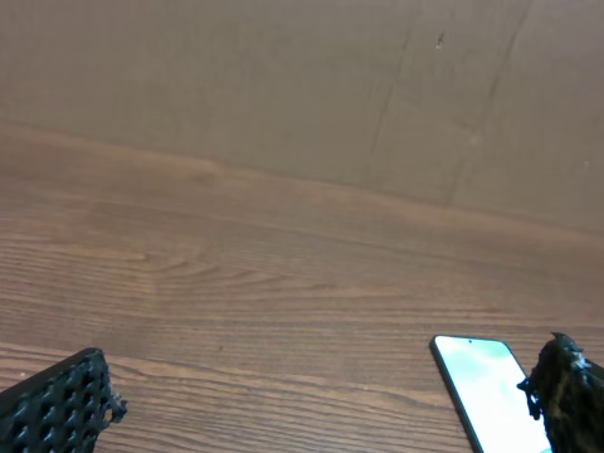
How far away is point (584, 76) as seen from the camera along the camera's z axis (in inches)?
22.25

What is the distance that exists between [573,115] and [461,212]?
0.698 feet

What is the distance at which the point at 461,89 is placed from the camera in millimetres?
573

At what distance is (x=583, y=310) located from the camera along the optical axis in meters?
0.466

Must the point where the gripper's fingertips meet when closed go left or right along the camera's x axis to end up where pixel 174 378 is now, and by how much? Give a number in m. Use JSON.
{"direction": "left", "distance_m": 0.089}

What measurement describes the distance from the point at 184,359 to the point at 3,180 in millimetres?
319

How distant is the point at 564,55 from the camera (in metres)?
0.552

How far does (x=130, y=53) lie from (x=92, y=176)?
17.6 cm

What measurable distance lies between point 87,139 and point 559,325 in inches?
25.47

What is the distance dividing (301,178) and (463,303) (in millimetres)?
307

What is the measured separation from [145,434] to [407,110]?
0.512m

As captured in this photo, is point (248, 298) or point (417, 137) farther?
point (417, 137)

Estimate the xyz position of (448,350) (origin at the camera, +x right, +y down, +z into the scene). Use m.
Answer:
(0.127, 0.108, 0.349)

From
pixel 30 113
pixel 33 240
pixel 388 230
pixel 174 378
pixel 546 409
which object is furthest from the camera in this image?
pixel 30 113

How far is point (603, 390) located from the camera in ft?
0.240

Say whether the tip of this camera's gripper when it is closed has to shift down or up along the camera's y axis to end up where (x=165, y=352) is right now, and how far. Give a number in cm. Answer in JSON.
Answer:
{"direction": "down", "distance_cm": 5.8}

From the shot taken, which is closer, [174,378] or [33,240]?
[174,378]

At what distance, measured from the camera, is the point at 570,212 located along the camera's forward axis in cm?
66.7

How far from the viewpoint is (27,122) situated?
0.584 m

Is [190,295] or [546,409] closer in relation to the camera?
[546,409]

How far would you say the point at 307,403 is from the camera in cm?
28.6

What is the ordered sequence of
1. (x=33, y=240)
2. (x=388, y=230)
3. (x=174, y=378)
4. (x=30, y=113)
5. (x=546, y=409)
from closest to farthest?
(x=546, y=409)
(x=174, y=378)
(x=33, y=240)
(x=388, y=230)
(x=30, y=113)

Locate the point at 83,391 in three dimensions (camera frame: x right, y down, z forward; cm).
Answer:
(-4.3, 3.3, 8.2)

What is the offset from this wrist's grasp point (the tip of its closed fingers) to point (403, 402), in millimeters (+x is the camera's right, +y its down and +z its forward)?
(74, 98, 208)

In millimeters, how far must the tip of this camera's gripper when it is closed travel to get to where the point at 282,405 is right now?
206

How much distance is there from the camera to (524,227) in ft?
2.109

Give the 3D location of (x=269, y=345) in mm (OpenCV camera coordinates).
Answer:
(-25, 94, 325)
